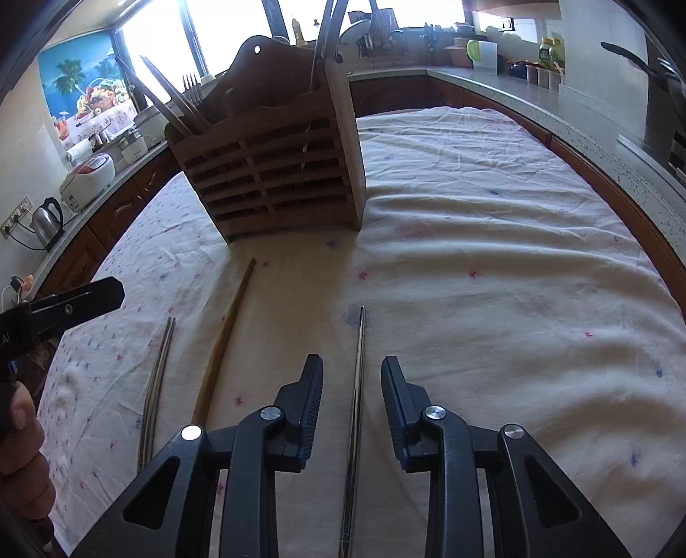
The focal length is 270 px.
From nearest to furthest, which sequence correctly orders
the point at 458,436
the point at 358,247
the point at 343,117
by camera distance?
the point at 458,436 → the point at 343,117 → the point at 358,247

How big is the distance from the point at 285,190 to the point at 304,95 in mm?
79

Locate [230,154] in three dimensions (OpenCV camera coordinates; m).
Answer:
(-0.087, -0.097, 0.178)

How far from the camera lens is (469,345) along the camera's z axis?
5.13 inches

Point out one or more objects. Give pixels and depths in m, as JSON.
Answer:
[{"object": "wooden chopstick", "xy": [223, 339], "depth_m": 0.167}, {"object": "single metal chopstick", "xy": [356, 408], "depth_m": 0.122}]

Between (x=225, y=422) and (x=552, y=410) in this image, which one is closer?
(x=552, y=410)

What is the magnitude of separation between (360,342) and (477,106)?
2.365 feet

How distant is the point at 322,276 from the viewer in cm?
18.9

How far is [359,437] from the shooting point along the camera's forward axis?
4.39 inches

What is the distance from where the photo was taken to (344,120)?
170mm

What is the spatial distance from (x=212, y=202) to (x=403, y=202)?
0.174m

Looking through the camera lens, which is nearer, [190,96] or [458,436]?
[458,436]

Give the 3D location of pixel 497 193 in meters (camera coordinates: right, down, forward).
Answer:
(0.146, -0.084, 0.217)

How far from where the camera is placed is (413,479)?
0.091 meters

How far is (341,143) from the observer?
16.4 centimetres

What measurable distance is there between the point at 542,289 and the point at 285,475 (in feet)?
0.615

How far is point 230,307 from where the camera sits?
185 millimetres

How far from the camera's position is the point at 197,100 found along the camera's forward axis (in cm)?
18.8
